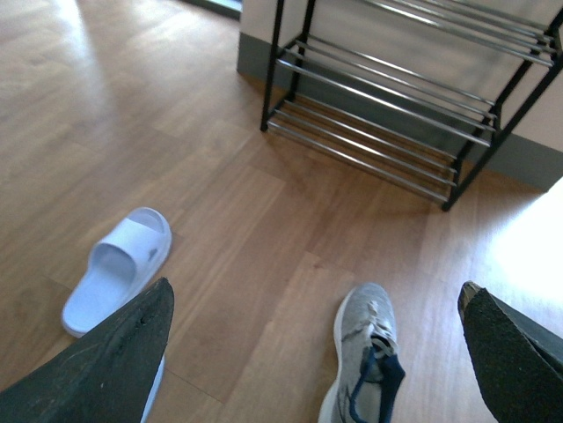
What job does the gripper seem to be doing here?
It seems to be tidying up footwear, perhaps to put it on the rack.
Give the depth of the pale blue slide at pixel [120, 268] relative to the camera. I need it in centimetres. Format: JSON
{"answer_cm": 58.4}
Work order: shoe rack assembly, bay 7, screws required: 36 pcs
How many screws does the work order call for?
The work order calls for 36 screws.
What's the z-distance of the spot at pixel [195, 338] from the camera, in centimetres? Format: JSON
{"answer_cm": 55.4}
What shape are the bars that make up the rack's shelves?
Long, thin and straight
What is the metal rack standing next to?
The metal rack is standing next to the wall.
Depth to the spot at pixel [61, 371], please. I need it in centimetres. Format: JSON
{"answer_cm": 6.5}
